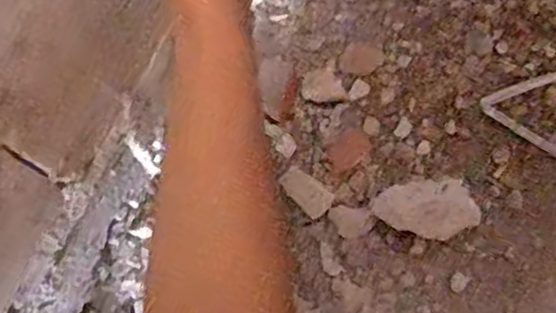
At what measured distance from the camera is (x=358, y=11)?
30.90 inches

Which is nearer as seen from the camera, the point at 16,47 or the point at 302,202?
the point at 16,47

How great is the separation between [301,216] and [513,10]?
367 millimetres

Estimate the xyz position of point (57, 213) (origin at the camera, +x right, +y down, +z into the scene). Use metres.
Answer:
(-0.183, 0.049, 0.562)

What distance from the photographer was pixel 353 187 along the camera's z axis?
0.71 meters

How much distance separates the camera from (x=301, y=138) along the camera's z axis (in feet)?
2.42

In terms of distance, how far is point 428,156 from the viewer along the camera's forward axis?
0.71m

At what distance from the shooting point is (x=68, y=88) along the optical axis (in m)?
0.51

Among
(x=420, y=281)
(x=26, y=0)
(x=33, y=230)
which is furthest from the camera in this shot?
(x=420, y=281)

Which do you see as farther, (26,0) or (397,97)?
(397,97)

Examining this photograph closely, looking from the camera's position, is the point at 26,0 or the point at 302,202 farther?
the point at 302,202

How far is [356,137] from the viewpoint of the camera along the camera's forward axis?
0.74 meters

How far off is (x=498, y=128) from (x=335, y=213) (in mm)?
221

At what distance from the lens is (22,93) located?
0.47 m

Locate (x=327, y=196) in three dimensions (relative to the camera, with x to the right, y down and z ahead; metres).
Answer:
(0.058, 0.046, 0.705)

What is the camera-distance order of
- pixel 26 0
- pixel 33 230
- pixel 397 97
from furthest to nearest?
pixel 397 97
pixel 33 230
pixel 26 0

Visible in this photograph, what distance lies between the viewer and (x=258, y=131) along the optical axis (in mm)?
715

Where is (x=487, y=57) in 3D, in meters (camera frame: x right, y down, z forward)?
(0.257, -0.121, 0.740)

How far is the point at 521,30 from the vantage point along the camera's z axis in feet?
2.44

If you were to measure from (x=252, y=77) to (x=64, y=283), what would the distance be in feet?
0.94

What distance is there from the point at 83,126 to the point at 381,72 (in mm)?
362

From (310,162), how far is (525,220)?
25.9 centimetres

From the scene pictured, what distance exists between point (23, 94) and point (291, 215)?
0.32m
